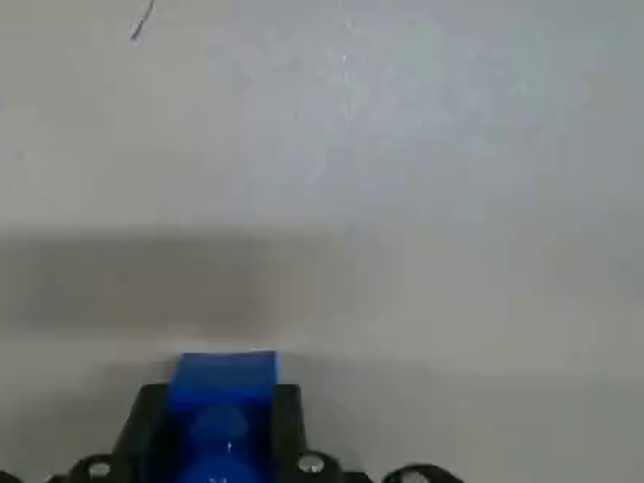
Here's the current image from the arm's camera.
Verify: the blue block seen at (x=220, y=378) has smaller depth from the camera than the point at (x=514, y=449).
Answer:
yes
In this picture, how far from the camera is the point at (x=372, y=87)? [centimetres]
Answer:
18.7 centimetres, roughly.
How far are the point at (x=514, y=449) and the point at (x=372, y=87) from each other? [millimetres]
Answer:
Close to 122 millimetres.
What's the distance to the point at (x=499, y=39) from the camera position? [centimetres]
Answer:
The depth is 19.0 centimetres.
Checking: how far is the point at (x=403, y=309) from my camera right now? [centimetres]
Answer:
It's 19.4 centimetres away.
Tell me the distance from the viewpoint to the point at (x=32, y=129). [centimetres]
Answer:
17.6 centimetres from the camera.
